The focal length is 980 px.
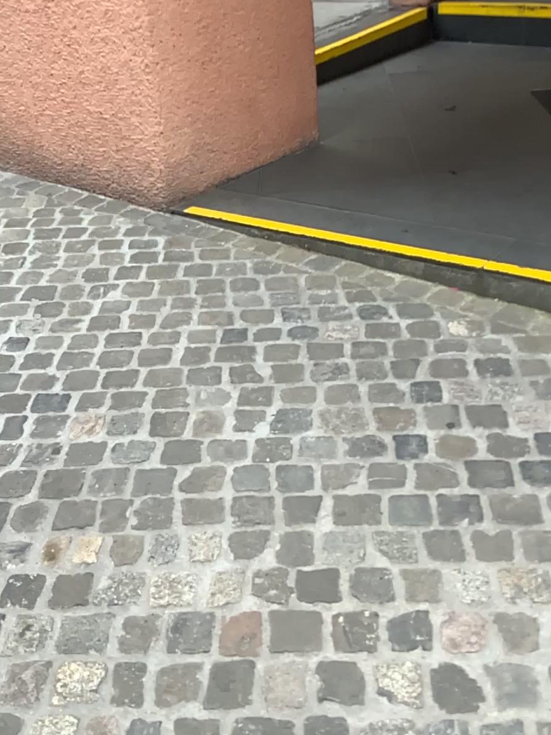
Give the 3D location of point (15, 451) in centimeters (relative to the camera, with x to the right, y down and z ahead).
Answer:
(-63, 20, 239)

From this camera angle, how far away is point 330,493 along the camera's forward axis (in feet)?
7.20

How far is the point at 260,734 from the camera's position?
171 centimetres

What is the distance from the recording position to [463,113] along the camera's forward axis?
4332 mm

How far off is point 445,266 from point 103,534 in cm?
134

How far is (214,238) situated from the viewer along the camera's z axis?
10.8 ft

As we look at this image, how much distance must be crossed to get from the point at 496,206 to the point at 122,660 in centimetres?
202

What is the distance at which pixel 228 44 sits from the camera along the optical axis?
11.7ft

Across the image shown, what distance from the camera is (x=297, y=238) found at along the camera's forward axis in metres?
3.20

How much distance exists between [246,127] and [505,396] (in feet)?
5.82

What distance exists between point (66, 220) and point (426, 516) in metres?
1.96

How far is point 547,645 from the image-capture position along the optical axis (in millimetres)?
1818

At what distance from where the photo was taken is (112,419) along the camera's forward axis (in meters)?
2.47

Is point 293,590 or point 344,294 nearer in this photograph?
point 293,590

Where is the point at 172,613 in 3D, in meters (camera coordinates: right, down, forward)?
(-0.20, 0.48, 1.95)

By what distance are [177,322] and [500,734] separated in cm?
153

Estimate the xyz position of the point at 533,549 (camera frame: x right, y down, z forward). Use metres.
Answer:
(0.52, 0.36, 2.02)

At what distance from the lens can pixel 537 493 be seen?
2.15 m

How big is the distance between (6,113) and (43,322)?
132 cm
